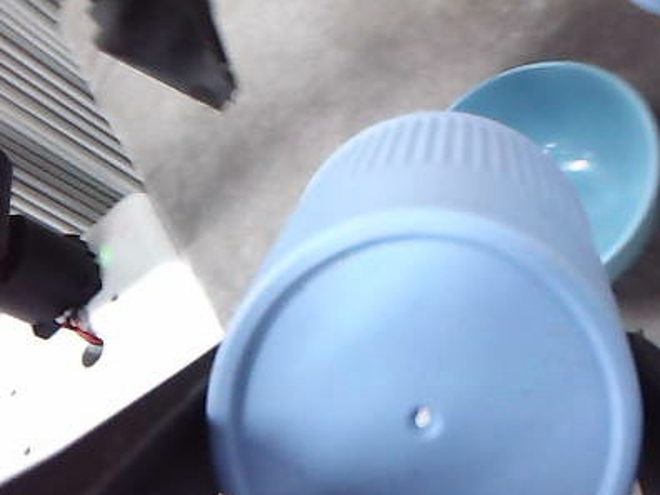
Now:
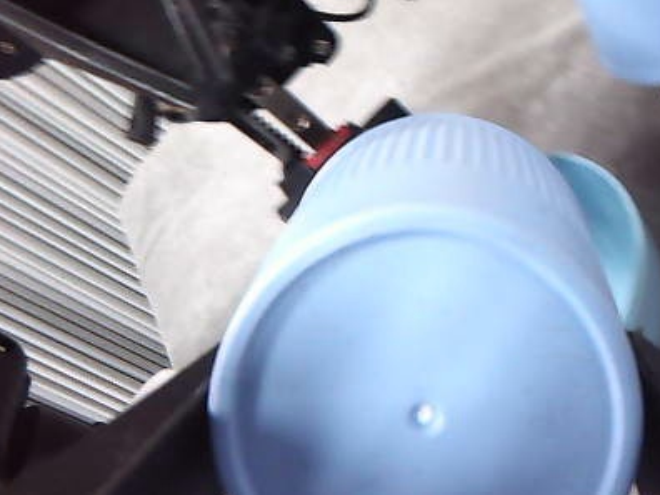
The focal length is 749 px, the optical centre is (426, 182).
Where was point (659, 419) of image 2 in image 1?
on the gripper
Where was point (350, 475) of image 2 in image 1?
moved
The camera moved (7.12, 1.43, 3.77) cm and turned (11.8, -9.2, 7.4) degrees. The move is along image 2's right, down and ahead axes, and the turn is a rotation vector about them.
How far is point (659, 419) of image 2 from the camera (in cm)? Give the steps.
In image 1: it moves with the camera, so can't triangulate
Depth ≈ 10.0 cm
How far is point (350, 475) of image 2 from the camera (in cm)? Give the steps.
In image 1: it moved, so can't triangulate
Depth ≈ 9.7 cm
